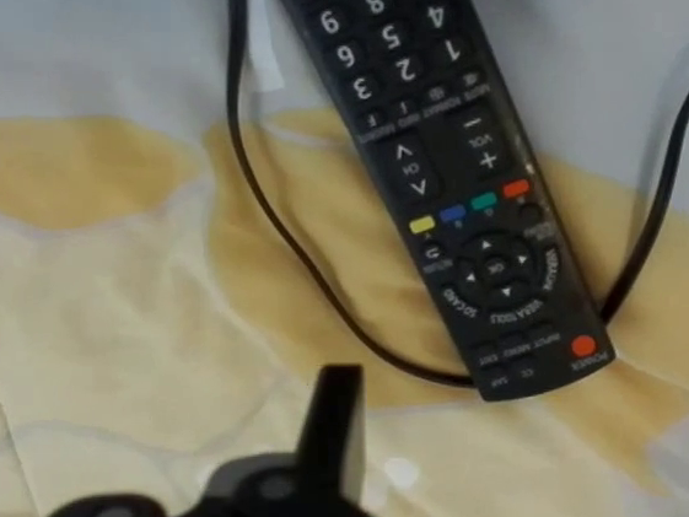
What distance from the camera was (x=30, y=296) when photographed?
31.6 cm

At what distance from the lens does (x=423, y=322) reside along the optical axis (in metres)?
0.316

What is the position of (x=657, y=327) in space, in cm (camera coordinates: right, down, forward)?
(11.1, 2.4, 31.0)

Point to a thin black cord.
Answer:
(238, 16)

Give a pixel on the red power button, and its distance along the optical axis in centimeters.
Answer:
[581, 345], 29.9 centimeters

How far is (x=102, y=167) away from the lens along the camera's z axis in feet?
0.977

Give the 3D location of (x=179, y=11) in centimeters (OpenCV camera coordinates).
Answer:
(-4.8, -7.3, 27.6)

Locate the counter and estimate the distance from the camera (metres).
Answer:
(10, 371), 0.329 metres

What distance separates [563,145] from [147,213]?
0.448 feet

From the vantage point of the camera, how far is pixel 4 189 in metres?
0.301

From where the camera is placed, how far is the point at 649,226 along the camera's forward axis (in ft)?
0.955

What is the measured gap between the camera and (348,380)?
14.7cm

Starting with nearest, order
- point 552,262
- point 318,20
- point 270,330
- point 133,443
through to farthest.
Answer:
point 318,20, point 552,262, point 270,330, point 133,443

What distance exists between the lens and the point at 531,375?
30.5cm

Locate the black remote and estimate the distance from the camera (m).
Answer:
(432,125), 0.272 m

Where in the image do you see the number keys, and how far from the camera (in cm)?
(389, 38), 26.2 cm

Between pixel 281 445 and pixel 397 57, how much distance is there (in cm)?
15.5

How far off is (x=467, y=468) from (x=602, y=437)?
0.053 metres

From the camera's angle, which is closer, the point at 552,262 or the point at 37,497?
the point at 552,262

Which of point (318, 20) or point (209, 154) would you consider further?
point (209, 154)

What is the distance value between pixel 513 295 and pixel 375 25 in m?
0.097

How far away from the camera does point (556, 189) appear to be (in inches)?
11.49
